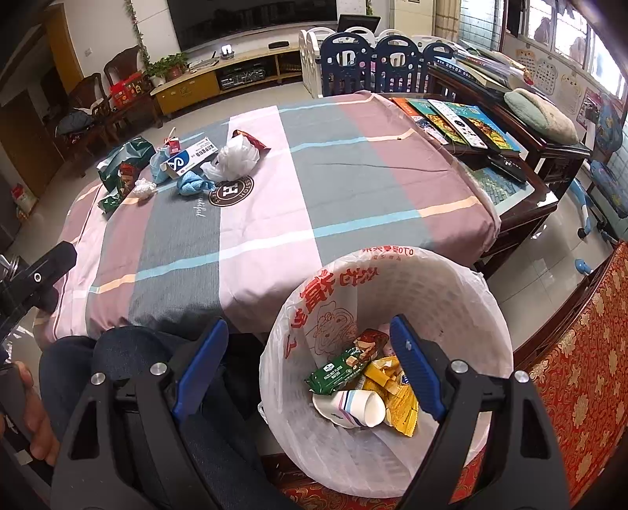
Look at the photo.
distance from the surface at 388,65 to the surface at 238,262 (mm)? 1736 mm
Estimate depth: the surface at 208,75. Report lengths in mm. 1627 mm
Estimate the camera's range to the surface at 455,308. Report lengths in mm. 274 mm
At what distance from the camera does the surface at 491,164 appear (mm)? 390 mm
